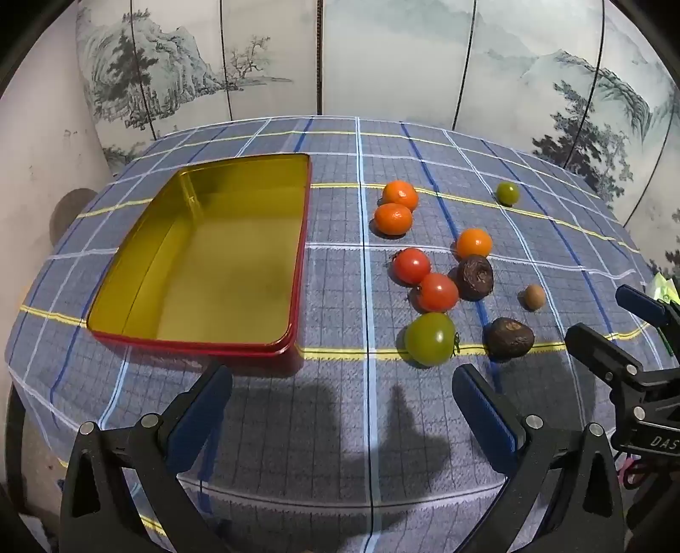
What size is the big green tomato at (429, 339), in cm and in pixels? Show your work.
True size ≈ 3.7 cm
Opposite edges: (429, 312), (429, 367)
Apparent size = 367 - 312 = 55 px
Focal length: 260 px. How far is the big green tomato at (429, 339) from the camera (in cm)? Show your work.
Distance = focal length · true size / apparent size = 260 · 3.7 / 55 = 17.5 cm
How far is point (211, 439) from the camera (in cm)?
13.9
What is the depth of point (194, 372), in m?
0.168
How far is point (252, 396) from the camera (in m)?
0.162
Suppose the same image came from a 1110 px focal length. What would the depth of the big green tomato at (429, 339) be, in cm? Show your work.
Distance = focal length · true size / apparent size = 1110 · 3.7 / 55 = 74.7 cm
